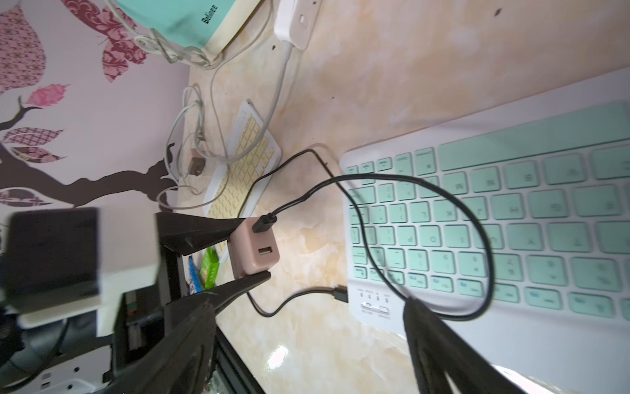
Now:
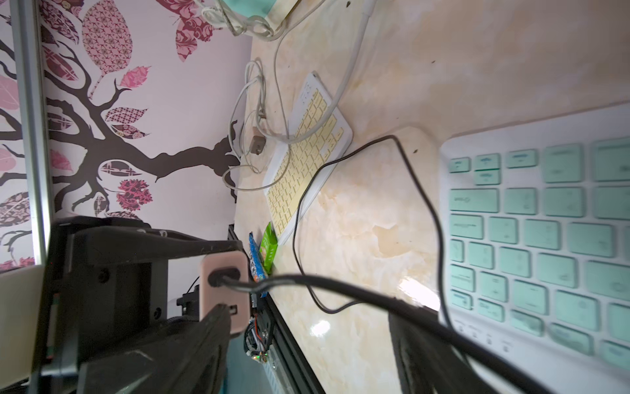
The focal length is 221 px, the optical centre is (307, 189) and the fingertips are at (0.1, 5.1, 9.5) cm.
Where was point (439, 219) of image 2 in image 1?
[343, 214]
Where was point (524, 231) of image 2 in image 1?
[389, 213]
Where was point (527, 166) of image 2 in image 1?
[387, 169]
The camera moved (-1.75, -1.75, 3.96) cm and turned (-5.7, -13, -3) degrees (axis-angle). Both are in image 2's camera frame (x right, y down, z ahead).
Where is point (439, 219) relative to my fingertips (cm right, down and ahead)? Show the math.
Match in image 1: (343, 214)
Lens distortion: small
Corrected for the turn = (343, 214) rotated by (5.7, 13, 3) degrees = (396, 196)
Shift in x = 396 − 439 = -43 px
Pixels from centre = 396 − 307 = 89 px
Depth = (focal length × move right − pixels from centre × move ahead) / shift = (221 × (-1.75) − 89 × 3.96) / (-43) = (-386.75 − 352.44) / (-43) = -739.19 / (-43) = 17.2 cm
Right of the camera ≈ 10.4 cm
Down from the camera ≈ 2.2 cm
From the fingertips = (right, down, depth) − fingertips = (10.4, 2.2, 17.2) − (0.1, 5.1, 9.5) = (10.3, -2.9, 7.7) cm
Between the fingers? no
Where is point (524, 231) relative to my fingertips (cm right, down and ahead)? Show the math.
Match in image 1: (389, 213)
Lens distortion: small
Corrected for the turn = (389, 213) rotated by (5.7, 13, 3) degrees = (451, 199)
Shift in x = 451 − 524 = -73 px
Pixels from centre = 451 − 307 = 144 px
Depth = (focal length × move right − pixels from centre × move ahead) / shift = (221 × (-1.75) − 144 × 3.96) / (-73) = (-386.75 − 570.24) / (-73) = -956.99 / (-73) = 13.1 cm
Right of the camera = (x − centre x) × depth / focal length = (524 − 307) × 13.1 / 221 = 12.9 cm
Down from the camera = (y − centre y) × depth / focal length = (231 − 189) × 13.1 / 221 = 2.5 cm
From the fingertips = (right, down, depth) − fingertips = (12.9, 2.5, 13.1) − (0.1, 5.1, 9.5) = (12.8, -2.6, 3.6) cm
Between the fingers? no
